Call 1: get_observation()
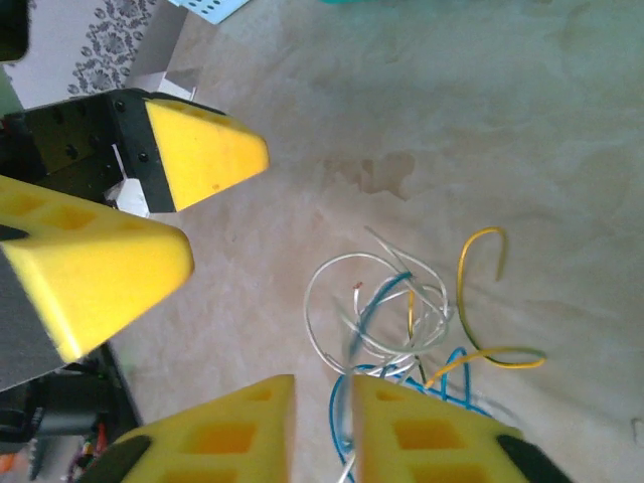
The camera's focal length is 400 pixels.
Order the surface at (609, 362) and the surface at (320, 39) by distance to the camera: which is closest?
The surface at (609, 362), by the look of it.
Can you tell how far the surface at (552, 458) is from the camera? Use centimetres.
Roughly 13.7 centimetres from the viewpoint.
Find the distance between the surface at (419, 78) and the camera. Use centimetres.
Close to 22.5 centimetres.
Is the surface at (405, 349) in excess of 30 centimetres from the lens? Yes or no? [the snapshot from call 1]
no
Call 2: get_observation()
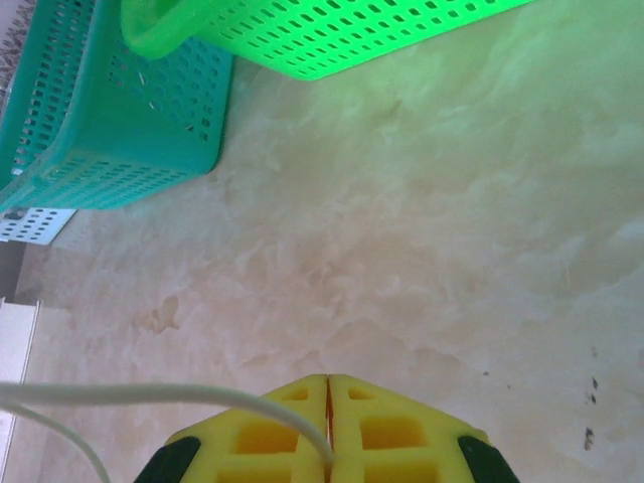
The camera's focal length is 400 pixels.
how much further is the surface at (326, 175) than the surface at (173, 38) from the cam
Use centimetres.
Looks like 5.8 centimetres.
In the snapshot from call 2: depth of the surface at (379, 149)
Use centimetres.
The depth is 19.5 centimetres.
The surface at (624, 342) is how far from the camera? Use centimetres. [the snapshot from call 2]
Close to 11.5 centimetres.
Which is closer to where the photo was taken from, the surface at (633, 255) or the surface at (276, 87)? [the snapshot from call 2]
It looks like the surface at (633, 255) is nearer.
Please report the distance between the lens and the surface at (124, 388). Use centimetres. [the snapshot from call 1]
The camera is 42.0 centimetres from the surface at (124, 388).
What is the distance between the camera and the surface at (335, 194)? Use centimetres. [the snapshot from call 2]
It's roughly 20.8 centimetres from the lens.
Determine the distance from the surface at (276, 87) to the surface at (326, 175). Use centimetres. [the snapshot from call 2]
Roughly 9.3 centimetres in a straight line.
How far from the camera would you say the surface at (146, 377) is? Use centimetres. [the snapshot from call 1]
Maybe 38.8 centimetres.
